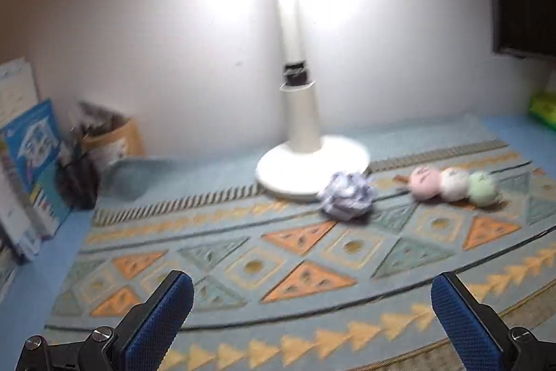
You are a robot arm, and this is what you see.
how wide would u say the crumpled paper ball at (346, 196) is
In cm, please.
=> It measures about 5.8 centimetres.
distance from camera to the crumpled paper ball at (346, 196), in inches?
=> Estimated at 11.6 inches.
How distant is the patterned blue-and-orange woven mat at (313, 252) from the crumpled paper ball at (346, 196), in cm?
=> Straight line: 6.7 centimetres.
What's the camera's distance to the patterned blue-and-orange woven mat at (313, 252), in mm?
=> Estimated at 279 millimetres.
